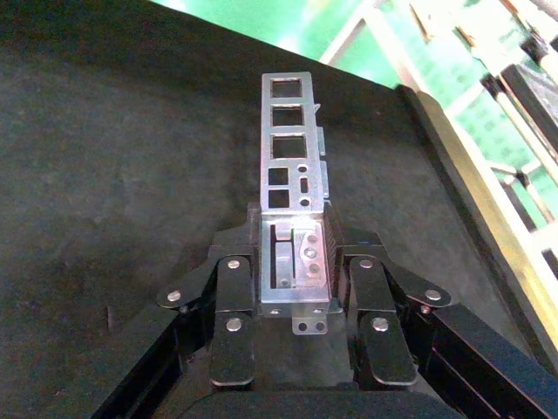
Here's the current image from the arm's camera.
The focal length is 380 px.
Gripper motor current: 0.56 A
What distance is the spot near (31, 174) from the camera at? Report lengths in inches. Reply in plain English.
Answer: Roughly 6.6 inches from the viewpoint.
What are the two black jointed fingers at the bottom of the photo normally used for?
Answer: They are normally used for gripping and holding objects.
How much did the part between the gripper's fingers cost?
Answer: I can't tell its price from the photo.
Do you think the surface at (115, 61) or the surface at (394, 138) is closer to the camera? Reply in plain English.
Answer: The surface at (115, 61).
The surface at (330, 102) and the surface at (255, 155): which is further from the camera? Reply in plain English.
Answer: The surface at (330, 102).
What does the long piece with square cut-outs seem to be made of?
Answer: It seems to be made of thin, silvery sheet metal.
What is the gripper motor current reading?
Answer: 0.56 A
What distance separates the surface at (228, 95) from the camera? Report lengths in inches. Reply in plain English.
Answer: About 10.3 inches.
